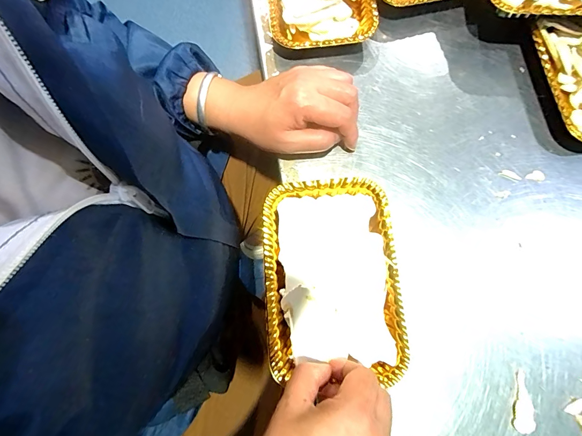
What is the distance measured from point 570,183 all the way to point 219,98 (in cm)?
38.0

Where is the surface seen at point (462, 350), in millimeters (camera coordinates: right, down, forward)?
(161, 125, 310)

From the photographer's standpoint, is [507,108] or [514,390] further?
[507,108]

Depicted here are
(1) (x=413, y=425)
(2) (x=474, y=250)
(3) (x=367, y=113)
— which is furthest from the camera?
(3) (x=367, y=113)

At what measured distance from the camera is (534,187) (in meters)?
0.346

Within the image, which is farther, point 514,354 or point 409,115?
point 409,115

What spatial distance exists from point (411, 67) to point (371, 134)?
3.92 inches

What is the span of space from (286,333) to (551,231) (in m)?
0.286

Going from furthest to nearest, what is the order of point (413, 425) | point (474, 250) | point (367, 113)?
point (367, 113) → point (474, 250) → point (413, 425)

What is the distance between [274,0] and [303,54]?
0.070 meters

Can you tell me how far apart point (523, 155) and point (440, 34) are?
169 millimetres

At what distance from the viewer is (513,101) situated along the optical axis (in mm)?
371

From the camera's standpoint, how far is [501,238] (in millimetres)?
332

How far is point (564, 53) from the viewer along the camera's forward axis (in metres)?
0.360

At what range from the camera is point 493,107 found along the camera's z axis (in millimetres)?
368

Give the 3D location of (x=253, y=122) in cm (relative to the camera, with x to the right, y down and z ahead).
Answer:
(-3.7, -9.4, 32.5)

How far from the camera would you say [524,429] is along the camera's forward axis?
28.8 cm

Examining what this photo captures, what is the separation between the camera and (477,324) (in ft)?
1.034

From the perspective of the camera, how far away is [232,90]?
1.127ft

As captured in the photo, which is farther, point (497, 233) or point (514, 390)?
point (497, 233)

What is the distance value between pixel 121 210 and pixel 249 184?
27.8cm

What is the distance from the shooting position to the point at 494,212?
33.8cm

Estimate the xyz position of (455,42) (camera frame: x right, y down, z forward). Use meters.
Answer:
(0.194, -0.206, 0.387)
